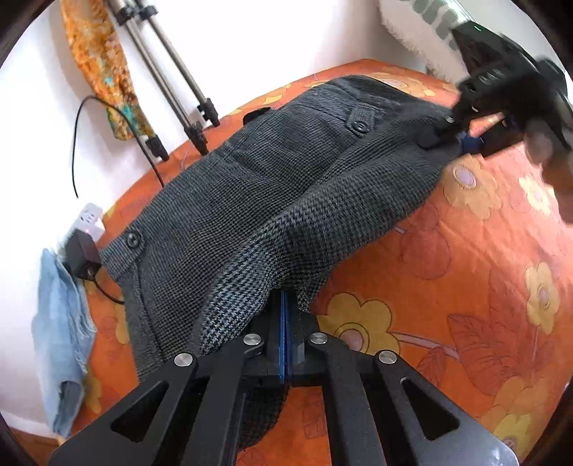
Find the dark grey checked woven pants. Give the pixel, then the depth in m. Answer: (271, 186), 0.185 metres
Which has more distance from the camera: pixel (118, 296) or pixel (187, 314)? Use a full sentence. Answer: Between pixel (187, 314) and pixel (118, 296), the greater distance from the camera belongs to pixel (118, 296).
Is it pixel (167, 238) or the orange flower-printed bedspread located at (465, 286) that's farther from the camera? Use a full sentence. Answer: Between pixel (167, 238) and the orange flower-printed bedspread located at (465, 286), the one lying at greater depth is pixel (167, 238).
